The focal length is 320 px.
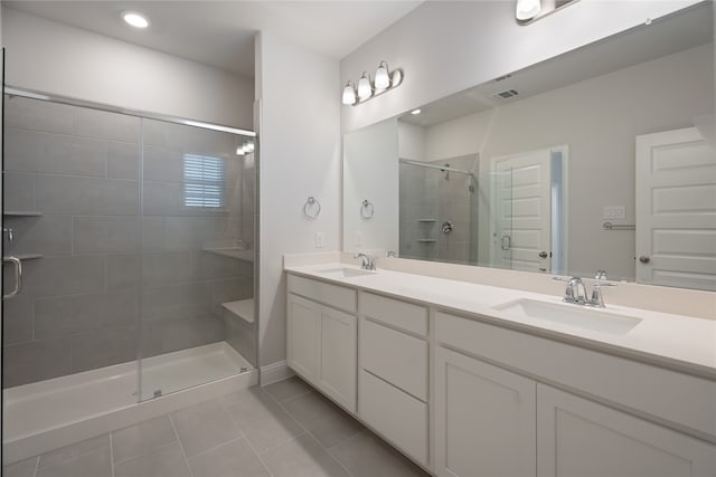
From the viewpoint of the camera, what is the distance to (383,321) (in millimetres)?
1568

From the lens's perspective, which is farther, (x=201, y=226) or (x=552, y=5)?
(x=201, y=226)

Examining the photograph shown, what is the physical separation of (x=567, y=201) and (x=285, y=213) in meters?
1.83

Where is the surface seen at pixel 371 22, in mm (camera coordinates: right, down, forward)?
(99, -1526, 2227)

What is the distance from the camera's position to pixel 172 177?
7.48 ft

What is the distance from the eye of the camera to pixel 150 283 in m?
2.25

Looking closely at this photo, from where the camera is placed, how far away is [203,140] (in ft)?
7.52

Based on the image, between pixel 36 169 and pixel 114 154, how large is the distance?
1.47 ft

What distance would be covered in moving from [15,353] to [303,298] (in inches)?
74.6

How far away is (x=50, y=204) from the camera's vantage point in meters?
2.13

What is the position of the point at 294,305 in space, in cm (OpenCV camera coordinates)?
(-47, 49, 232)

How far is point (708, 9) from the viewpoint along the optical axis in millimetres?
1099

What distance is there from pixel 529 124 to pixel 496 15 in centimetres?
62

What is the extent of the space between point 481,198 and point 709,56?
3.17 feet

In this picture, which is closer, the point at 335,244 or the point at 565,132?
the point at 565,132

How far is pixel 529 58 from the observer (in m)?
1.53

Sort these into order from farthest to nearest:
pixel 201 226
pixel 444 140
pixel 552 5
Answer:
pixel 201 226, pixel 444 140, pixel 552 5

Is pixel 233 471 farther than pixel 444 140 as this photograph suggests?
No

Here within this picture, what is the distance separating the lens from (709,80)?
3.58 feet

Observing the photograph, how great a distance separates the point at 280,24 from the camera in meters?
2.23

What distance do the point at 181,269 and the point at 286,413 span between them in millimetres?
1293

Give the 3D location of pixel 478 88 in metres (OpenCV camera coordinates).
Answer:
(0.67, -0.84, 1.76)

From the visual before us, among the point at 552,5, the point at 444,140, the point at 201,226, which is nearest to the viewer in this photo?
the point at 552,5
